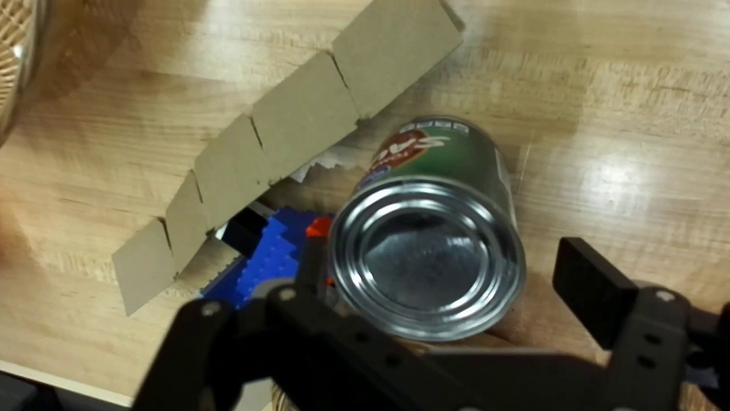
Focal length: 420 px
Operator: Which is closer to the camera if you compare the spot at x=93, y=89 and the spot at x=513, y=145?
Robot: spot at x=513, y=145
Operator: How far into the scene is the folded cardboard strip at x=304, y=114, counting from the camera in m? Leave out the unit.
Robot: 0.192
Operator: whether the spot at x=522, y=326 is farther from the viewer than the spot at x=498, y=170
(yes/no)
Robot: Yes.
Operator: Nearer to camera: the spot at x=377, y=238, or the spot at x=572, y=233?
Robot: spot at x=377, y=238
